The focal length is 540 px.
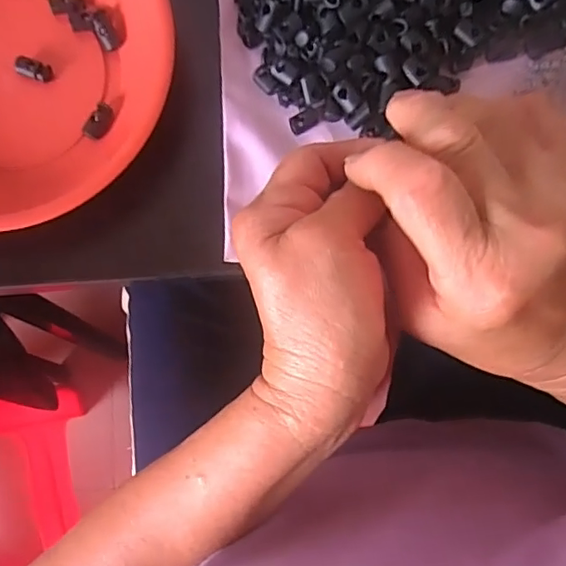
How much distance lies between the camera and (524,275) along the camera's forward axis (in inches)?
7.77

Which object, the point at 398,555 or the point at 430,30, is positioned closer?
the point at 398,555

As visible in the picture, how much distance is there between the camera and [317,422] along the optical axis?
0.220m

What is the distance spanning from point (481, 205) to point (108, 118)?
0.218 m

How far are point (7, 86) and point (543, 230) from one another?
30.1 cm

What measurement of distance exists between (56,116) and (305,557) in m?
0.280

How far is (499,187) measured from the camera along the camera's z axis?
210mm

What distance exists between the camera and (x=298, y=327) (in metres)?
0.217

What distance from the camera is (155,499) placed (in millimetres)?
242

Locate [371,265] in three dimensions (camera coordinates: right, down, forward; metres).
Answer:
(0.034, -0.005, 0.227)

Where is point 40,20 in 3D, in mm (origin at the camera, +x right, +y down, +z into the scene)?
(-147, -153, 341)

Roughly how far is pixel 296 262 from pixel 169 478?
11.8cm

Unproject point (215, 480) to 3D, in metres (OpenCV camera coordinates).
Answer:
(-0.031, 0.090, 0.231)

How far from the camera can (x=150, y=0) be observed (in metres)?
0.323

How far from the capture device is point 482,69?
331mm

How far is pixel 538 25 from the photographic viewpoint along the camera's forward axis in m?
0.329

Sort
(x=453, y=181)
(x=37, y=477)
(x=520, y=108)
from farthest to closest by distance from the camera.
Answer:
(x=37, y=477) → (x=520, y=108) → (x=453, y=181)

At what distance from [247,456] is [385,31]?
23.0 centimetres

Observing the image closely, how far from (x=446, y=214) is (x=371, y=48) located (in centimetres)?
15.3

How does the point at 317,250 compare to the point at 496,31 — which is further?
the point at 496,31

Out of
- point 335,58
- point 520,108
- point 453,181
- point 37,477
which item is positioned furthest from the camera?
point 37,477

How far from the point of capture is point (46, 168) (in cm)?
31.1

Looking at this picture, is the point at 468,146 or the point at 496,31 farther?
the point at 496,31
